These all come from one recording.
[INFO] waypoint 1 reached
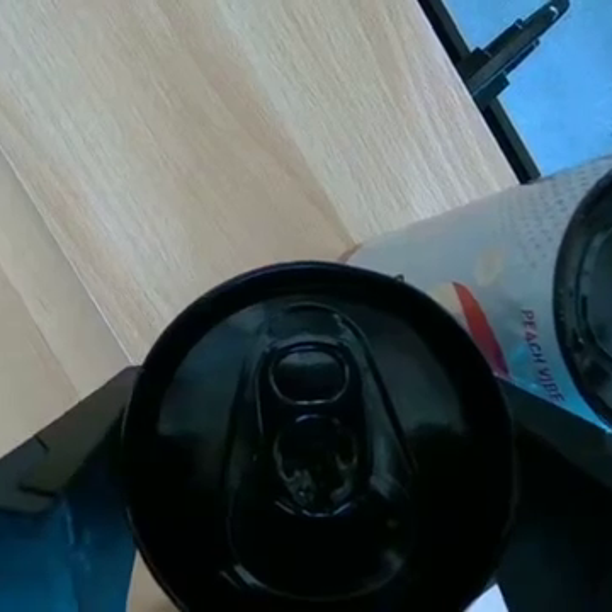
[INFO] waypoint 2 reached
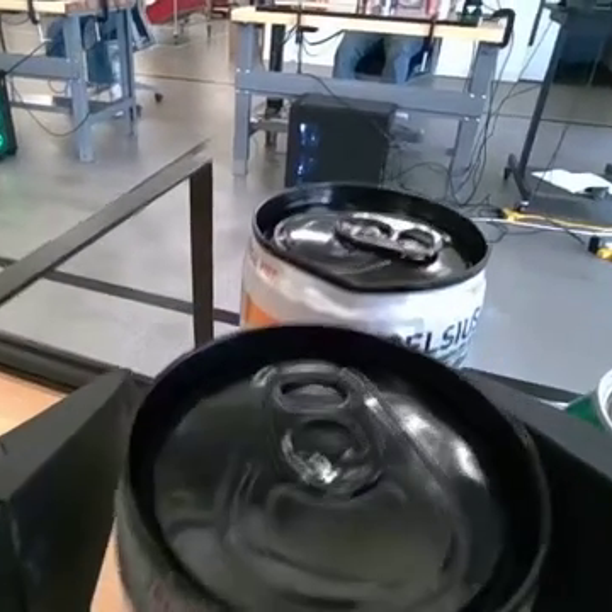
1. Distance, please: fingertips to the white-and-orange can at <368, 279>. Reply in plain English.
I estimate 1.2 inches.
